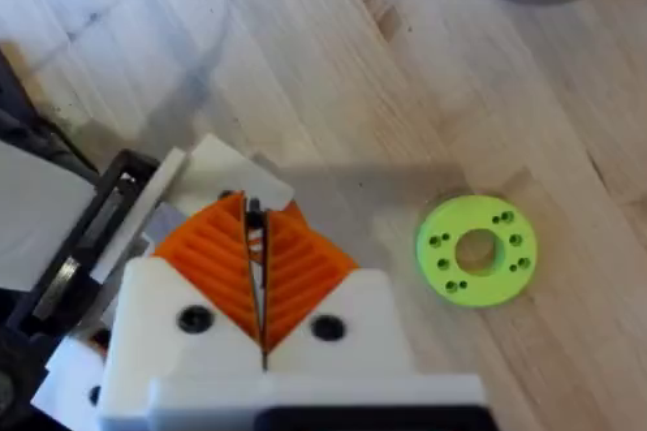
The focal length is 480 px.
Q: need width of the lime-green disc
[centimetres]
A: 9.0
